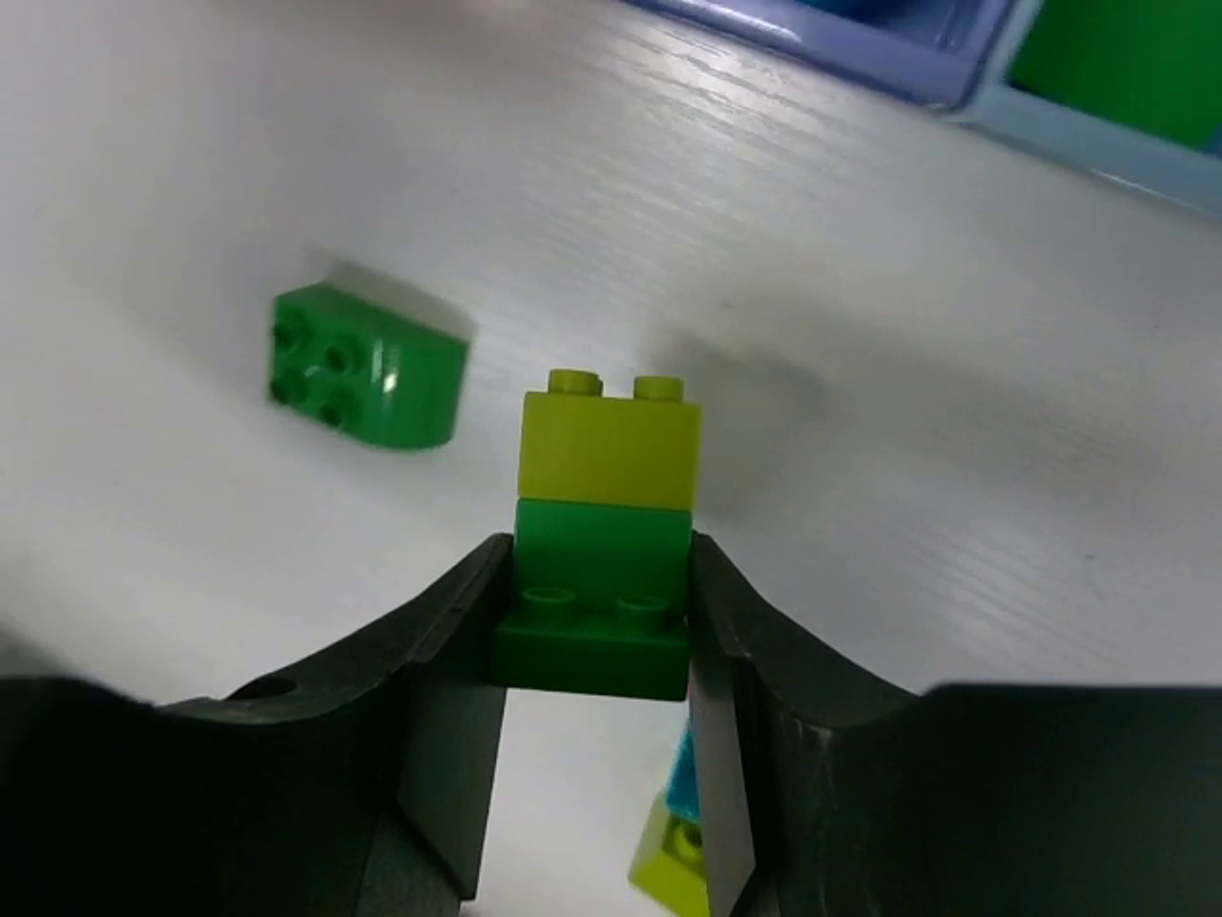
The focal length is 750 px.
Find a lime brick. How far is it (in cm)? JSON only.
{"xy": [592, 447], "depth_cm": 12.9}
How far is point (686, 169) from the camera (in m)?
0.165
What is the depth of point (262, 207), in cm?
20.3
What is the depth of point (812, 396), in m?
0.176
